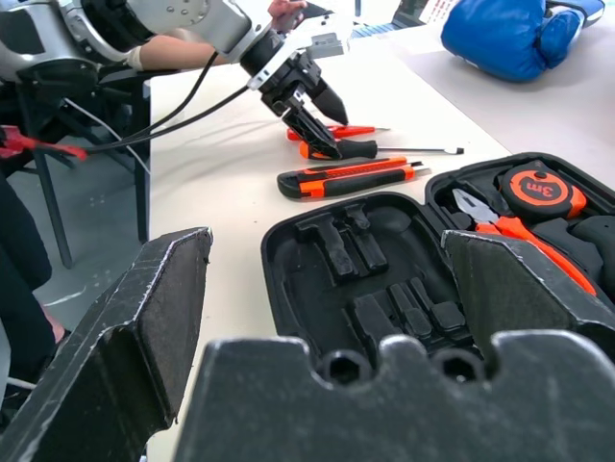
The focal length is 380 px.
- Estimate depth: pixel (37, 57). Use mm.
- About 317mm
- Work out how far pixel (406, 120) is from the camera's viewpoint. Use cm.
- About 48.0cm
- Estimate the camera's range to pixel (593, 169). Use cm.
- About 38.8cm
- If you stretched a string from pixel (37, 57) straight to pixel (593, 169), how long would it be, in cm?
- About 52.4cm
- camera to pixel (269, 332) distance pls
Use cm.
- About 28.7cm
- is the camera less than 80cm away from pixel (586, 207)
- Yes
